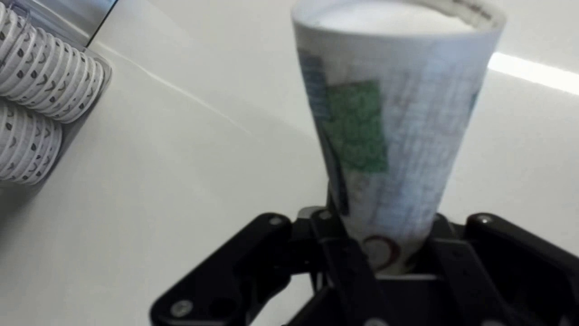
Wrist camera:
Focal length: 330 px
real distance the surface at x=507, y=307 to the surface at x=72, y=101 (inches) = 17.9
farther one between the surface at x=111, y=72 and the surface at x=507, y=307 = surface at x=111, y=72
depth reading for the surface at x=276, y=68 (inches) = 11.1
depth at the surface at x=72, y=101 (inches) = 15.4
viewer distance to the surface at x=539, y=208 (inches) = 6.4
